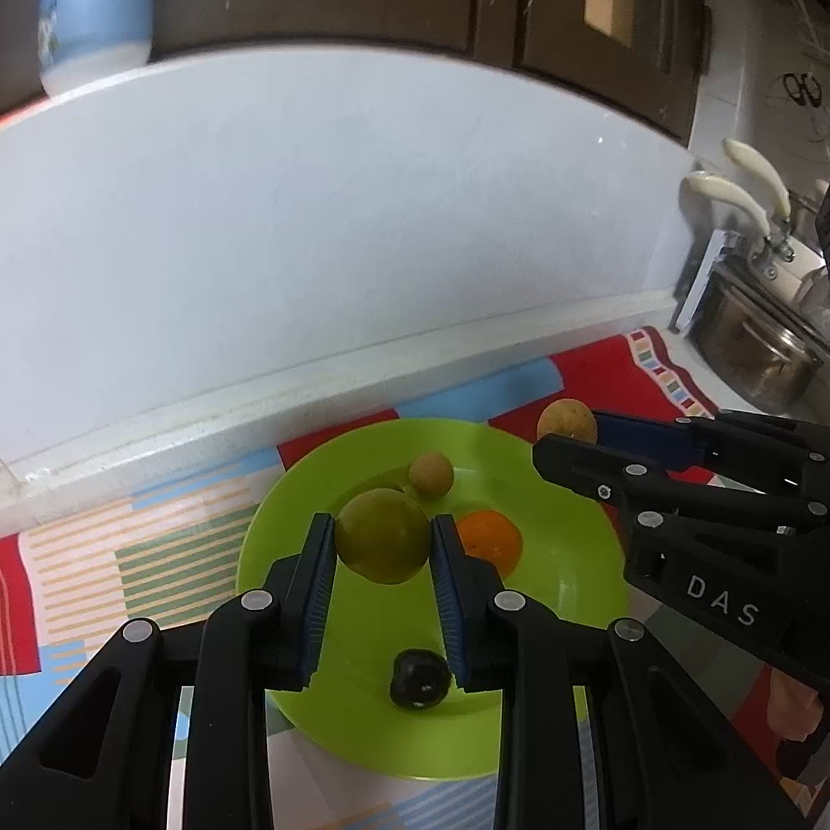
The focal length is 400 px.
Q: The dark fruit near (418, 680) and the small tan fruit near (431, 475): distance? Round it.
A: 12 cm
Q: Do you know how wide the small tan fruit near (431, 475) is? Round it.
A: 3 cm
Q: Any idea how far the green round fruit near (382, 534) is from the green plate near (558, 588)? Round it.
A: 16 cm
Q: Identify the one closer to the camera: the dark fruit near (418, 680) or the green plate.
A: the dark fruit
